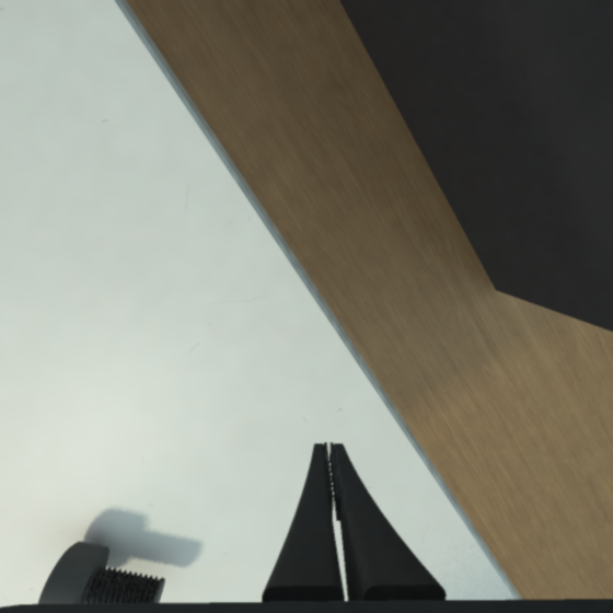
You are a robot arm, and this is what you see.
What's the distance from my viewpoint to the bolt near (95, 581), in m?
Its depth is about 0.197 m.
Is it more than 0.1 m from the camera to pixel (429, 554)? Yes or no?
yes
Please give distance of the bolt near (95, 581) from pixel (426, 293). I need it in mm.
Estimated: 787 mm.
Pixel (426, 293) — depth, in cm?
That's 83.7 cm.
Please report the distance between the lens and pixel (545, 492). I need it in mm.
971 mm from the camera.
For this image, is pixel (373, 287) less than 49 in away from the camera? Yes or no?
yes
